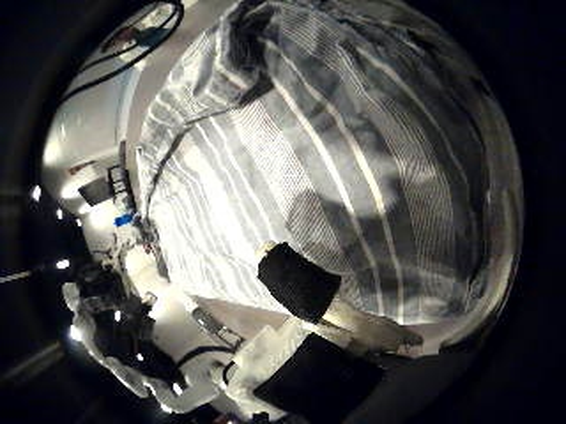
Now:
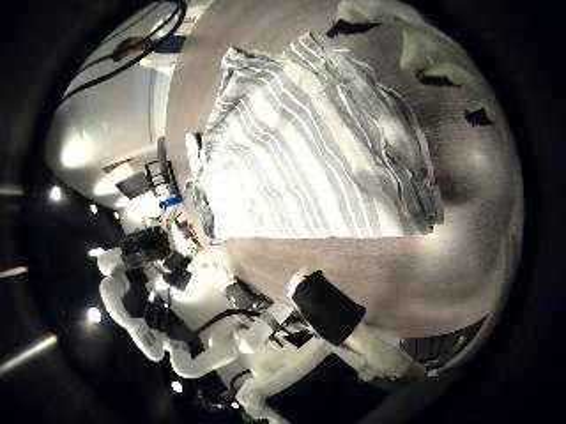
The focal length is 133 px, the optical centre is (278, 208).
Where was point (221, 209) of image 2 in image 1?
[171, 250]
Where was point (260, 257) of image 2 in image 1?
[226, 306]
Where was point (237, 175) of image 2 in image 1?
[185, 219]
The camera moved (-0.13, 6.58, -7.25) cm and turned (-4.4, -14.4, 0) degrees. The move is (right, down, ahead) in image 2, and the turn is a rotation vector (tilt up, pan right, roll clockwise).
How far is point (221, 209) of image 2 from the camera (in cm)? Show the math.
In image 1: (171, 250)
Lens distortion: too large to triangulate
Estimated depth ~ 33.7 cm
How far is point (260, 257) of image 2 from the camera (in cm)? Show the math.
In image 1: (226, 306)
Lens distortion: too large to triangulate
Estimated depth ~ 35.5 cm
